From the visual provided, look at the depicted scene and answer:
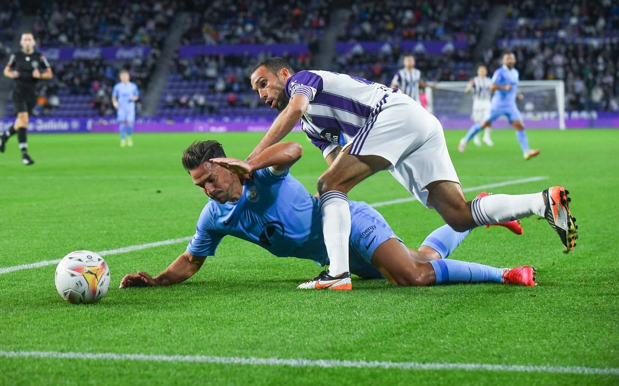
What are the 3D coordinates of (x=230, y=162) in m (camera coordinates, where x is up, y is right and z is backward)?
(0.16, -0.42, -4.19)

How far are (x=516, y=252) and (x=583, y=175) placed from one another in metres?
7.37

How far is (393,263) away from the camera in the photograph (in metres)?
4.74

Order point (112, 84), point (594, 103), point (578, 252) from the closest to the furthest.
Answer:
point (578, 252) < point (594, 103) < point (112, 84)

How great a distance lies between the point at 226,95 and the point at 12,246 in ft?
108

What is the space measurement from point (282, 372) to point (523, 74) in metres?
34.9

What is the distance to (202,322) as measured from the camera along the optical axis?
12.7 ft

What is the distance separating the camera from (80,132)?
3680cm

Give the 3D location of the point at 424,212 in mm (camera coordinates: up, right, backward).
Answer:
(-217, 1298, -8778)

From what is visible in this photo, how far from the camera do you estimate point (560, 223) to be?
189 inches

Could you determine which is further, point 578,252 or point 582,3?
point 582,3

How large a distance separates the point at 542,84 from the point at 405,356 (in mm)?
30697

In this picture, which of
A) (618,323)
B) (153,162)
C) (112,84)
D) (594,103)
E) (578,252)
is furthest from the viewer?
(112,84)

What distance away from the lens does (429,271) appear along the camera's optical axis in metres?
4.80

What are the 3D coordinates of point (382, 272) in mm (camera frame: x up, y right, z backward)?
(-495, 455, -4848)

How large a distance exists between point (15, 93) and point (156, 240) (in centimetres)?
973

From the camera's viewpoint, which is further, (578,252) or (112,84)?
(112,84)

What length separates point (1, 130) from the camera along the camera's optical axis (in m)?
36.9

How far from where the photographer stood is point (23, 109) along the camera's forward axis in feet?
50.4

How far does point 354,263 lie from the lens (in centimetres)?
500

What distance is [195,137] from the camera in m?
29.9

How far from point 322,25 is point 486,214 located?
3902 cm
